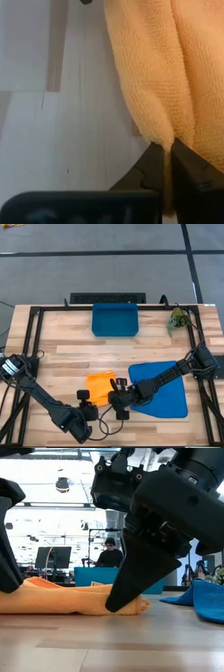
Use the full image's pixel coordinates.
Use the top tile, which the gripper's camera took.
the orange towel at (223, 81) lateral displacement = Right 3.1 cm
